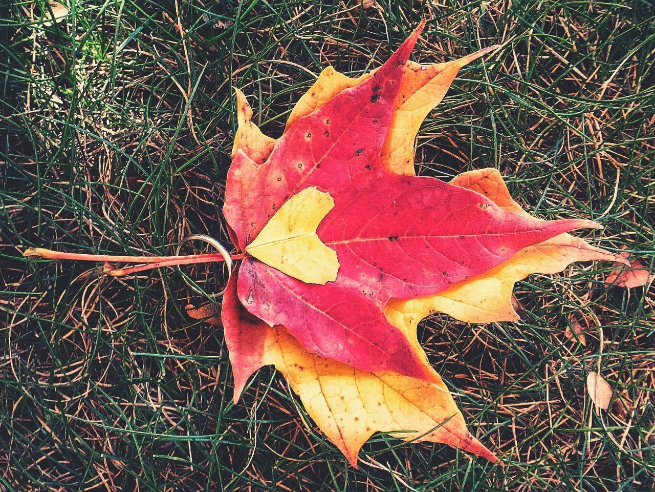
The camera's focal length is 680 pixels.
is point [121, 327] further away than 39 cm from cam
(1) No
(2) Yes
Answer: 1
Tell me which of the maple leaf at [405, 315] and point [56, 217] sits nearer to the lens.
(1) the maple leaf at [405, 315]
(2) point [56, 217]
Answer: 1
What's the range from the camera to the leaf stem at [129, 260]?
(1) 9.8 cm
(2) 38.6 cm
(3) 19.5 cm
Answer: 3
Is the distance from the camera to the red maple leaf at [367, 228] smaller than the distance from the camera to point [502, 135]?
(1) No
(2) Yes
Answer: 2
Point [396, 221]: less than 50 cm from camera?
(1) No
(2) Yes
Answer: 2
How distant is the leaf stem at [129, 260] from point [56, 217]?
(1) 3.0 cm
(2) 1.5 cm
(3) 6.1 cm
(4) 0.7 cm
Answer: 3
